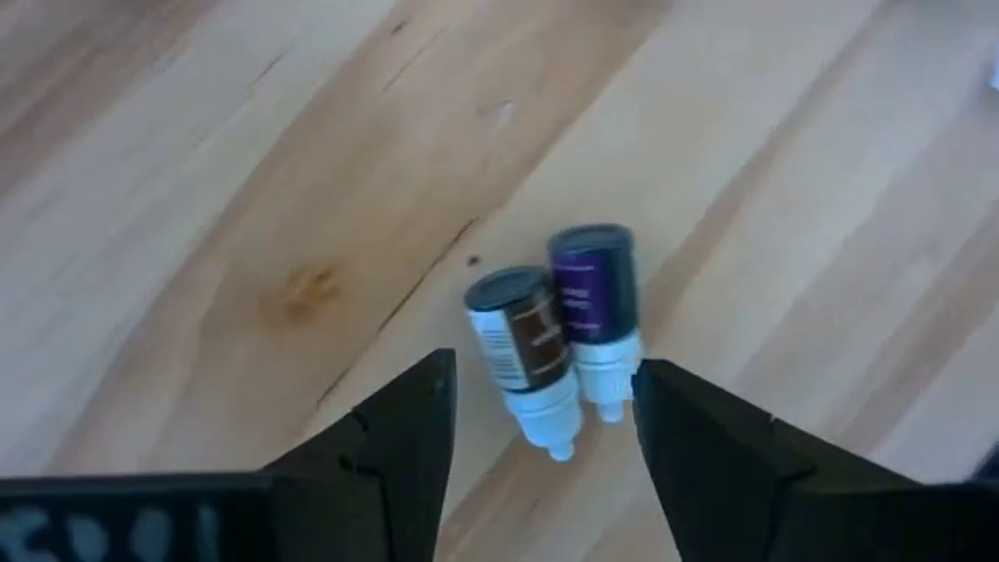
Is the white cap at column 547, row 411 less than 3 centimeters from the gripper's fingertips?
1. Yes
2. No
1
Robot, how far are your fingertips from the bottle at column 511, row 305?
17 millimeters.
